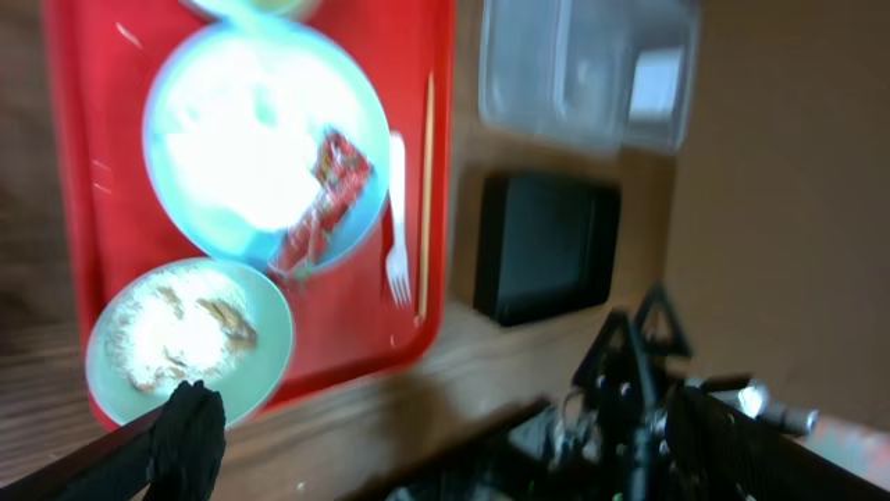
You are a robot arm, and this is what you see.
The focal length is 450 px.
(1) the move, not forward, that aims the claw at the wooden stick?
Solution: 0.5 inches to the left, 1.0 inches up
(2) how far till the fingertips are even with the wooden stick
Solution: Roughly 15.6 inches
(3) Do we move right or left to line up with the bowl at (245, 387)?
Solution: Left
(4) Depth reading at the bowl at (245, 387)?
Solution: Roughly 13.3 inches
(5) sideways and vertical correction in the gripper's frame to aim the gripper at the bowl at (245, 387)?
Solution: 5.9 inches to the left, 6.6 inches down
